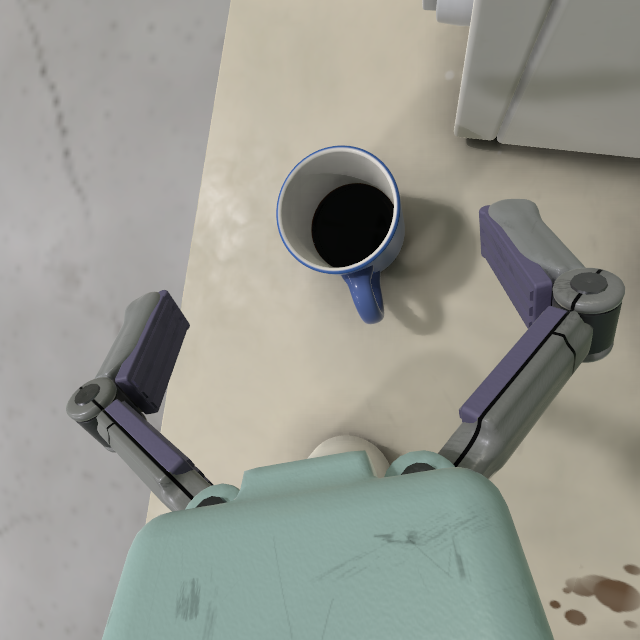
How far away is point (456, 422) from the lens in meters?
0.35

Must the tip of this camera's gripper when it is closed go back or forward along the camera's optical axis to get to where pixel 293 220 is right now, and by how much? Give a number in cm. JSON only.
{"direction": "forward", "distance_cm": 17.4}

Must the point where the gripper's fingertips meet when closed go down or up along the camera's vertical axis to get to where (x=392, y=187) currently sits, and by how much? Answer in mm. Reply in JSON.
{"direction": "up", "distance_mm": 65}

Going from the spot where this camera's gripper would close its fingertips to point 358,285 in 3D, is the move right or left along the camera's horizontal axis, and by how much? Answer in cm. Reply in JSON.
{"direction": "right", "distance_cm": 2.5}

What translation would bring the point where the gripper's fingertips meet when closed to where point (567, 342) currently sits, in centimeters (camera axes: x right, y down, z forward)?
(4.5, 1.9, -5.1)

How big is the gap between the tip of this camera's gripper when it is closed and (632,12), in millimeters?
164

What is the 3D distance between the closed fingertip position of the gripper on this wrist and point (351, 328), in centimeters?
24.2

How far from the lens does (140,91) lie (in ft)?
4.57

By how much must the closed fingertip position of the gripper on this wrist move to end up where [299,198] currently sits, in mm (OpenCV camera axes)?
(-14, -71, 175)

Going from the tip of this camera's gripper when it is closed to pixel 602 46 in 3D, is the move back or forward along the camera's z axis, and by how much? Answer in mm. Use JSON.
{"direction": "forward", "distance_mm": 61}

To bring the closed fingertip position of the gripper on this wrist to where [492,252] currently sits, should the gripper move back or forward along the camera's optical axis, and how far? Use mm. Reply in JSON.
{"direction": "back", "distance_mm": 18}

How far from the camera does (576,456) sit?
0.33 m

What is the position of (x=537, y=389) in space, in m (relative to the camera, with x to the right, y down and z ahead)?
(0.037, 0.012, 0.074)

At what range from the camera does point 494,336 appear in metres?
0.34

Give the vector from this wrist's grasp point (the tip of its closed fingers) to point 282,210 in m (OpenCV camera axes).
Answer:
(-0.024, -0.056, 0.152)

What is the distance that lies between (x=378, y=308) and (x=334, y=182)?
10.7cm

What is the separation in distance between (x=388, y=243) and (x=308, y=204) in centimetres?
8.8

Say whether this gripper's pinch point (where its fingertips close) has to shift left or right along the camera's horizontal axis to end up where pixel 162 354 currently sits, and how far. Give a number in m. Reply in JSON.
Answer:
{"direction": "left", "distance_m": 0.044}

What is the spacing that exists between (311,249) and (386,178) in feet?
0.28

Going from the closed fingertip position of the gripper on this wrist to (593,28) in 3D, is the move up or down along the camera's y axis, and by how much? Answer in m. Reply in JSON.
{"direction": "up", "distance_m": 0.106}
